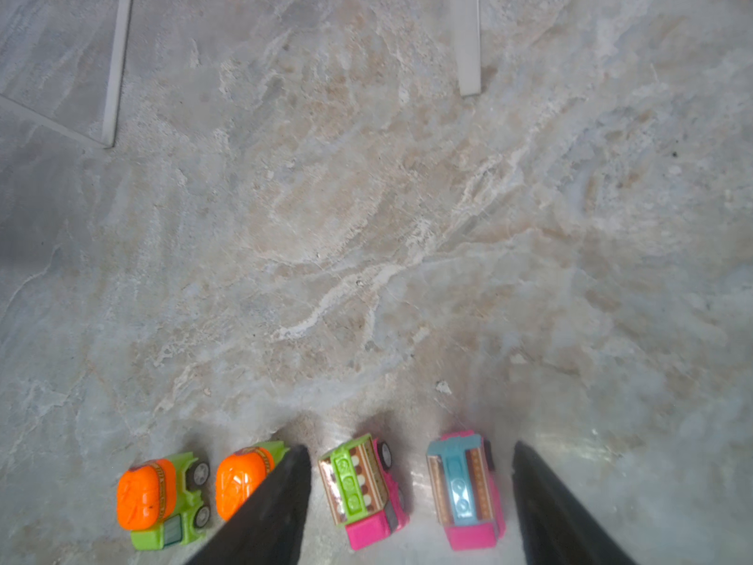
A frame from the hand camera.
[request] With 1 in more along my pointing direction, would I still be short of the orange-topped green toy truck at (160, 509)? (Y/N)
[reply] Y
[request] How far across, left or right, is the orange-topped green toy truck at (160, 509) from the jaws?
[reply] left by 5.2 in
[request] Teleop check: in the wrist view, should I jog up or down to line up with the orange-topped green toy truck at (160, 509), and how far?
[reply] down by 3.6 in
